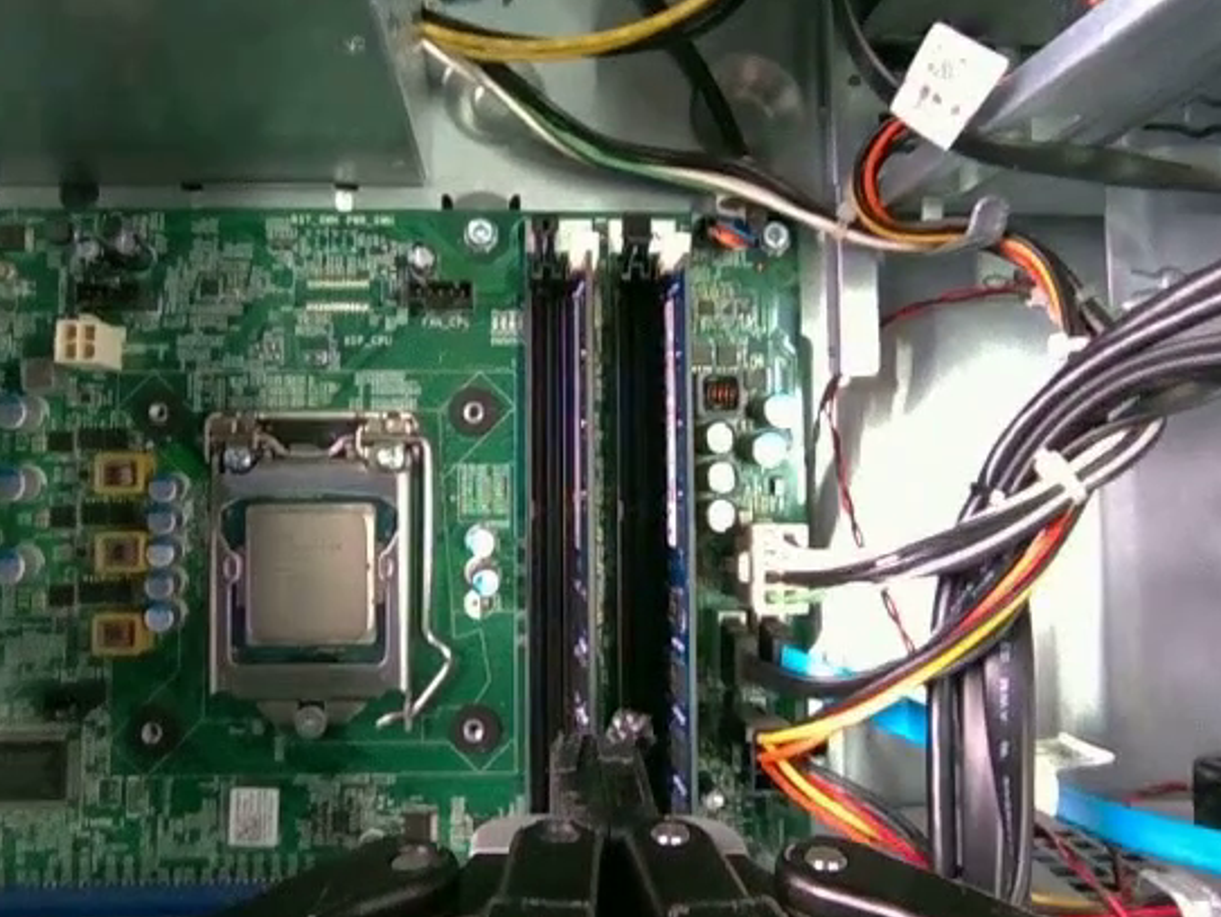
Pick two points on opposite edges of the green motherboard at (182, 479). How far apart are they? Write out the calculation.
True span ≈ 16.1 cm
Opposite edges: (182, 212), (182, 893)
Span in pixels = 893 − 212 = 681 px
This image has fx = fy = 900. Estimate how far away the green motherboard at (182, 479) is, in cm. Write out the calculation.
Distance = focal length × true span ÷ span in pixels = 900 × 16.1 ÷ 681 = 21.3 cm
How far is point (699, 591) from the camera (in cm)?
21.5
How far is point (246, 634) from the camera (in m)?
0.20
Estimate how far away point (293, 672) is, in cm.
20.5
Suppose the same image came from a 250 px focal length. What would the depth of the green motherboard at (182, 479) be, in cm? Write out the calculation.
Distance = focal length × true span ÷ span in pixels = 250 × 16.1 ÷ 681 = 5.9 cm
